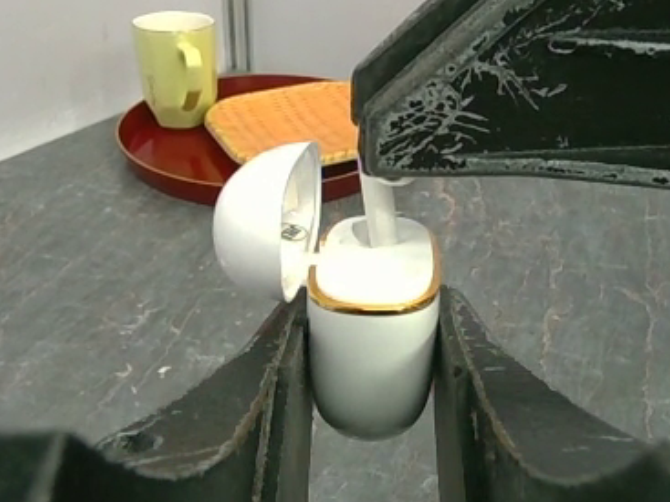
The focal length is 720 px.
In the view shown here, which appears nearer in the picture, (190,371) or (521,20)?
(521,20)

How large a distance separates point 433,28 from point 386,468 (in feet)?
1.05

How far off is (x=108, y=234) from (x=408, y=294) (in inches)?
21.16

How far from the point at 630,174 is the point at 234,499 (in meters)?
0.09

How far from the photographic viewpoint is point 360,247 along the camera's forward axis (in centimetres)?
12.7

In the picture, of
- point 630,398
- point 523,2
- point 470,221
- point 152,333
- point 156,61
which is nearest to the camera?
point 523,2

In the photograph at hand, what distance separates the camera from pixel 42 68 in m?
0.78

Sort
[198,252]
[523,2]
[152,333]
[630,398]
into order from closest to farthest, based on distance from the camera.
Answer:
[523,2] < [630,398] < [152,333] < [198,252]

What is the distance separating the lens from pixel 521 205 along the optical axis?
26.17 inches

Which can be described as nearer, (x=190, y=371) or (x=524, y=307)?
(x=190, y=371)

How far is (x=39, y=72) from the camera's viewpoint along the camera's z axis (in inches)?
30.52

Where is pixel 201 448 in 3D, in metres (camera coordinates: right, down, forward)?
(-0.014, 0.020, 0.076)

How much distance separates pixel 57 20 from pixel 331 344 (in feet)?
2.51

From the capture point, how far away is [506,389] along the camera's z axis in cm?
9.4

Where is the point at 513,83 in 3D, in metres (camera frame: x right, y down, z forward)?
(0.030, -0.029, 0.119)

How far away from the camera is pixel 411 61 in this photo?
0.425 ft

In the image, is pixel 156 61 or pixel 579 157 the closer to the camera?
pixel 579 157

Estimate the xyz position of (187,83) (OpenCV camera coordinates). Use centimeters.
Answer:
(-15.2, -17.4, 74.5)

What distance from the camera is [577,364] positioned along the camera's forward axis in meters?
0.48

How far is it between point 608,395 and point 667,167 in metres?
0.37

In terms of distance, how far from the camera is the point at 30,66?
762 mm

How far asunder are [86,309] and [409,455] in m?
0.26

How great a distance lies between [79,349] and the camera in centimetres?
48.9
